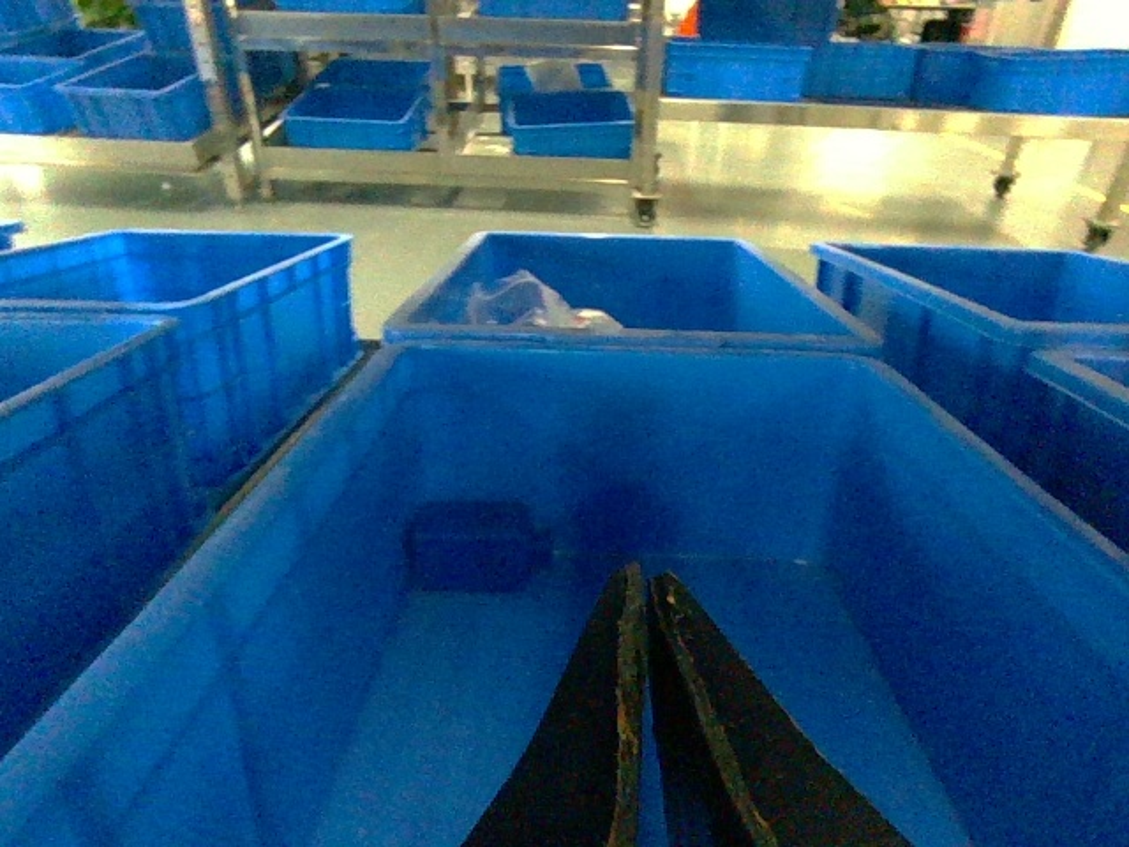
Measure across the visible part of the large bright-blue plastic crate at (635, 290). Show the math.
Actual size ≈ 34.0 cm
Endpoints: (425, 286), (821, 295)
Size in the image = √((821 - 425)² + (295 - 286)²) = 396 px
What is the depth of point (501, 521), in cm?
47.1
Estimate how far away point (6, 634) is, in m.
0.343
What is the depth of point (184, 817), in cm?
20.2
